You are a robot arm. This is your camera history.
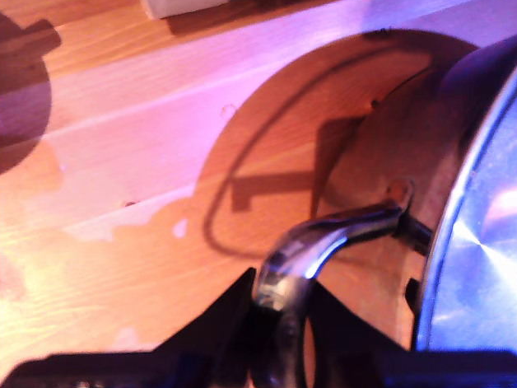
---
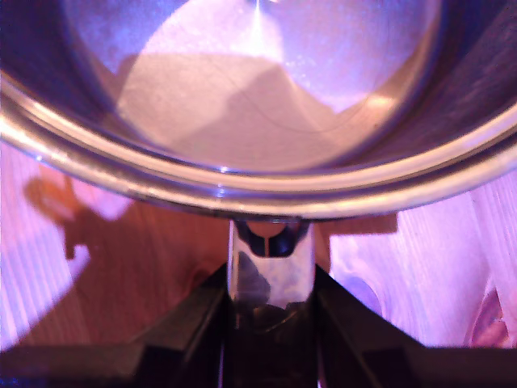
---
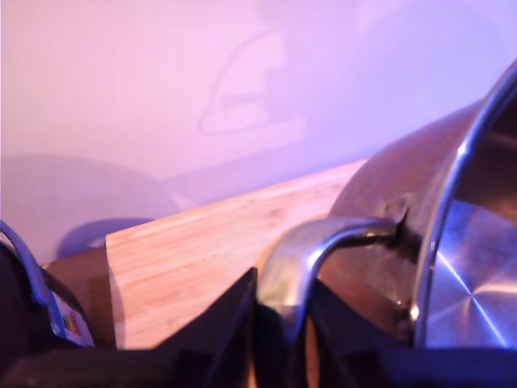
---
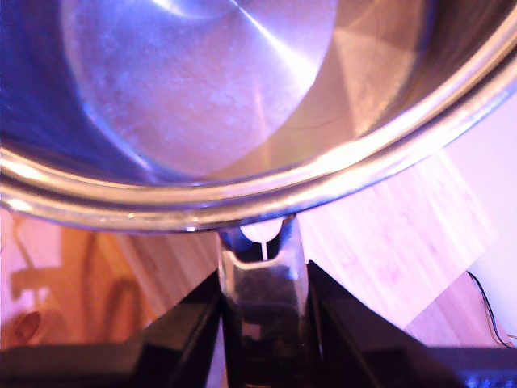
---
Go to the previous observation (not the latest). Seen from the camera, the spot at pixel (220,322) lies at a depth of 91 millimetres.
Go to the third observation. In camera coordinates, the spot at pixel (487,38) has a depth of 456 millimetres.
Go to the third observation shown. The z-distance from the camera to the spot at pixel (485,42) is 459 millimetres.
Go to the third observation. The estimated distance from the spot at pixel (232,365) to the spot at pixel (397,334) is 44 millimetres.
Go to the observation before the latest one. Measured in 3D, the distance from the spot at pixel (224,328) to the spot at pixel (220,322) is 3 millimetres.
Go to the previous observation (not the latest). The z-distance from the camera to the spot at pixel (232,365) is 90 millimetres.
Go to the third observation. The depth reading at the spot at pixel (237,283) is 117 millimetres.
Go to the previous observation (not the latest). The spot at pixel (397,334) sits 97 millimetres from the camera.
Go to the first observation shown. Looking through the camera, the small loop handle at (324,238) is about 96 millimetres away.
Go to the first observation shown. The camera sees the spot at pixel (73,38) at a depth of 182 millimetres.
